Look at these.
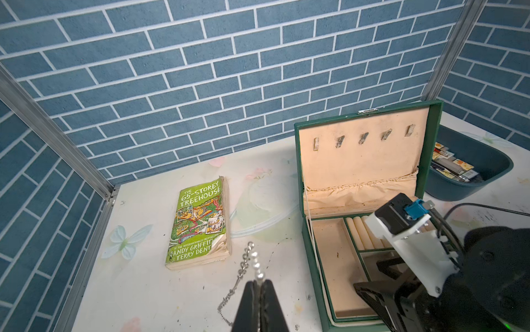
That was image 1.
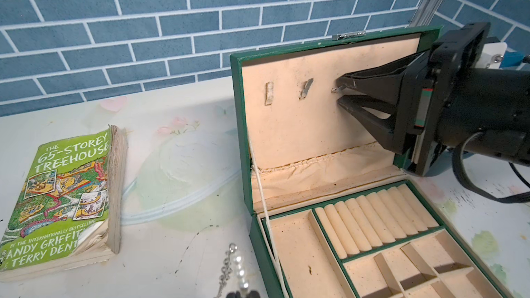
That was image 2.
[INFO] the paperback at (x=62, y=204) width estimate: 13.6 cm
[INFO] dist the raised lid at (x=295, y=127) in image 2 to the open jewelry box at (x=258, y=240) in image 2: 12.7 cm
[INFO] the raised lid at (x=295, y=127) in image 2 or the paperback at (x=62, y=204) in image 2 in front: The raised lid
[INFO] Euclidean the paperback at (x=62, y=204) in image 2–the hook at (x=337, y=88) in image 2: 36.2 cm
